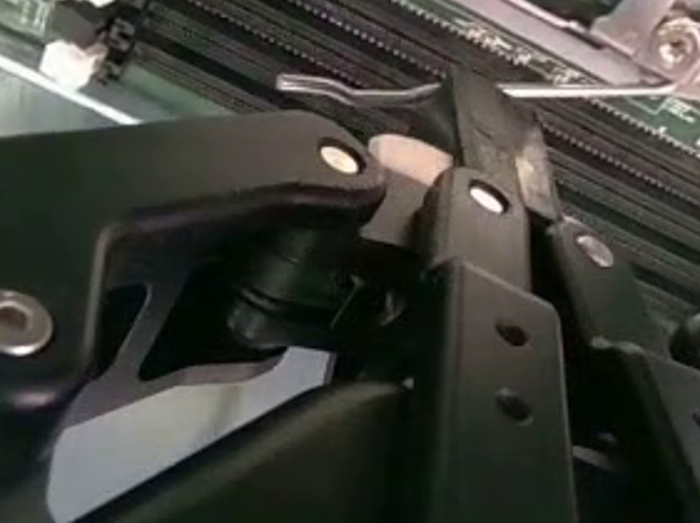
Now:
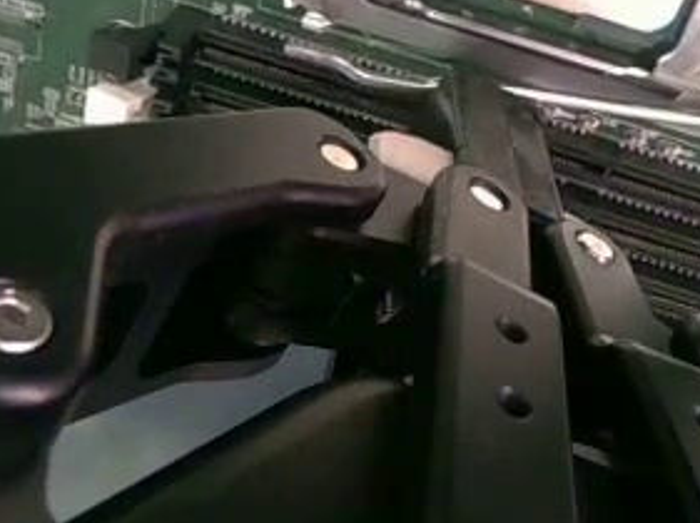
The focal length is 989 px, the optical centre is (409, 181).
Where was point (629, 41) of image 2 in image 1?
out of view
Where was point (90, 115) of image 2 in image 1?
out of view
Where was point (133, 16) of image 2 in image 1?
out of view
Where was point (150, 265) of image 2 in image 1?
on the gripper
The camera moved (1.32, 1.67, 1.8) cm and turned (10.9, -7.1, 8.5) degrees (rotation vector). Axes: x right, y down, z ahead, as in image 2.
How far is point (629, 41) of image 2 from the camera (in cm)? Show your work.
Same point in image 1: out of view, so can't triangulate
Estimated depth ≈ 15.1 cm
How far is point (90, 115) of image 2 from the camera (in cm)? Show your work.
Same point in image 1: out of view, so can't triangulate
Estimated depth ≈ 16.1 cm
